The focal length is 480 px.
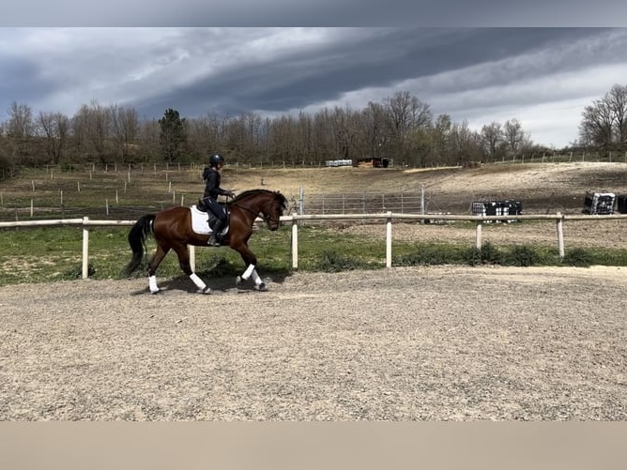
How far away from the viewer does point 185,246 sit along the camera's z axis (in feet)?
22.4

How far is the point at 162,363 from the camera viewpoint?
12.1 feet

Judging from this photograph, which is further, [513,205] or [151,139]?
[151,139]

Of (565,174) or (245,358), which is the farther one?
(565,174)

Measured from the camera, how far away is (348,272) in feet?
26.4

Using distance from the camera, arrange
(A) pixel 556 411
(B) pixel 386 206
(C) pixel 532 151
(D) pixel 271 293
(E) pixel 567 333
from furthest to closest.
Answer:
1. (C) pixel 532 151
2. (B) pixel 386 206
3. (D) pixel 271 293
4. (E) pixel 567 333
5. (A) pixel 556 411

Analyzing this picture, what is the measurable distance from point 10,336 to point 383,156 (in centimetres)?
7250

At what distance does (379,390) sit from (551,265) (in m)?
6.74

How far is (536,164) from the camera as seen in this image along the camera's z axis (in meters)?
40.7

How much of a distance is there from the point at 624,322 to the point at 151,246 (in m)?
10.7

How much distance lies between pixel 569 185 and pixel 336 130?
5101cm

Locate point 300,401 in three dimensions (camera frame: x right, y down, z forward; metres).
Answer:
(-0.08, 1.02, 2.93)

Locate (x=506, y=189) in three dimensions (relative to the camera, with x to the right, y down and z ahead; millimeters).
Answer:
(12511, -2995, 31379)

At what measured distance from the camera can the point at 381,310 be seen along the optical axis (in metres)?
5.38

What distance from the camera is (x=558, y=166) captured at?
3704cm

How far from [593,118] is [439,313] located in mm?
59697

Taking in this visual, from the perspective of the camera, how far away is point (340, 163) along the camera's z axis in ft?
240

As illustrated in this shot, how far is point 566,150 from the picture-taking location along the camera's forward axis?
53.3 metres

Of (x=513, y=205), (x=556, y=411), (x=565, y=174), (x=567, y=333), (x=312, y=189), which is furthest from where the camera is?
(x=312, y=189)

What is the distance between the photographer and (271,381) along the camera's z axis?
10.7 feet

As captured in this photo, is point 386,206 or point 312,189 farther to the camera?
point 312,189

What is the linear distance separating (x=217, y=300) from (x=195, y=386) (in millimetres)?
2984

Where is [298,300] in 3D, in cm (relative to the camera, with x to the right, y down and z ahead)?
(-20, 83, 603)
